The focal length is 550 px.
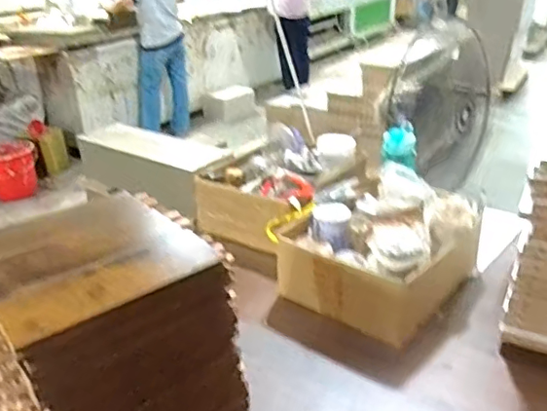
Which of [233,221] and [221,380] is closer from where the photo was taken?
[221,380]

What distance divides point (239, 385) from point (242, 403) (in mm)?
25

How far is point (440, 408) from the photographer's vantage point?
0.720 meters

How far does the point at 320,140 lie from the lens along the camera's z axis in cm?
121.1

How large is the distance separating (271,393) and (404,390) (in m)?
0.182

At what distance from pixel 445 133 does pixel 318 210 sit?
57.9 centimetres

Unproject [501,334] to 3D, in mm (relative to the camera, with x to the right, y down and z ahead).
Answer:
(337, 190, 811)

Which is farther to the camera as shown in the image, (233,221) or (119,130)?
(119,130)

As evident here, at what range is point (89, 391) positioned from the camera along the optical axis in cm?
42.7

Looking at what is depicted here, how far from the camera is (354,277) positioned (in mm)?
835

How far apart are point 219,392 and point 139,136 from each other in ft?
6.495

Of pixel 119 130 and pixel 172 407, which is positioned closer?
pixel 172 407

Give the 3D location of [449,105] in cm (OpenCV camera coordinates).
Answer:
(43.4, -24.6, 135.8)

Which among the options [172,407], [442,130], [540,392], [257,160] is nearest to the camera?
[172,407]

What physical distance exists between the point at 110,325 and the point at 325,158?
0.834m

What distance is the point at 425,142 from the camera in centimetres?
139.4

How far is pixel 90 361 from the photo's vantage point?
0.420 meters

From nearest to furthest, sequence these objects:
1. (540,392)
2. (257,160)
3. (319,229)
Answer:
(540,392)
(319,229)
(257,160)

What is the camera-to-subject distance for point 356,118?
2711mm

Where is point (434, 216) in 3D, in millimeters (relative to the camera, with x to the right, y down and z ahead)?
(266, 18, 907)

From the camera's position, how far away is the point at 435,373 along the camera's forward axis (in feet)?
2.539

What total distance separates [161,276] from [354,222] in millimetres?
576

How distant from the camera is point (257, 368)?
0.783m
